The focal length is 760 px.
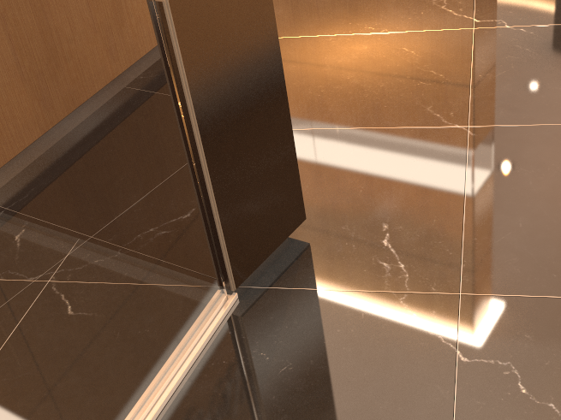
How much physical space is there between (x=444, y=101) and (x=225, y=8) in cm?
147

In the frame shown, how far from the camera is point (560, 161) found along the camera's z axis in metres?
2.66

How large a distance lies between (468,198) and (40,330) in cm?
154

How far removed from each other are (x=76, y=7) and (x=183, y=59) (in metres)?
0.36

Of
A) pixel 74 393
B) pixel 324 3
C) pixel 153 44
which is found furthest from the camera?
pixel 324 3

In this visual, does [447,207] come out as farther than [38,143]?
Yes

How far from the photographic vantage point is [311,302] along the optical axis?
7.32 ft

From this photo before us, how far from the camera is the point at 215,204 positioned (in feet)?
6.83

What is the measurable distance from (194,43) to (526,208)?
1.24 meters

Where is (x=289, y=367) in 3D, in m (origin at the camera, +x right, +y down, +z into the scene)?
(0.03, 0.42, 2.03)

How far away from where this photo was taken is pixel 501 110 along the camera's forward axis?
3023 mm

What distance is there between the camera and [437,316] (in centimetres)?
210

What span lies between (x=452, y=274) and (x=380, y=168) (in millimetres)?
667

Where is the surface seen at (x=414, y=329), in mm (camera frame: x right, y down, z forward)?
(368, 330, 2075)

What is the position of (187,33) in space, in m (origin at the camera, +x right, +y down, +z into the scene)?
(-0.22, -0.42, 1.84)

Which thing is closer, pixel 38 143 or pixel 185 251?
pixel 38 143

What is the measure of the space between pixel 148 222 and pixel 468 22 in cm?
254

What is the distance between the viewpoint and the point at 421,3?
413 cm

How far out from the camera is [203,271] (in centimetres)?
212

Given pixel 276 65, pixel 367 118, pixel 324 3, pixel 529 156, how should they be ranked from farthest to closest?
pixel 324 3
pixel 367 118
pixel 529 156
pixel 276 65

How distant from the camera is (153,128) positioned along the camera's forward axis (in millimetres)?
1819

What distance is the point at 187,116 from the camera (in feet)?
6.33

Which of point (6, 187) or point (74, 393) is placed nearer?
point (6, 187)
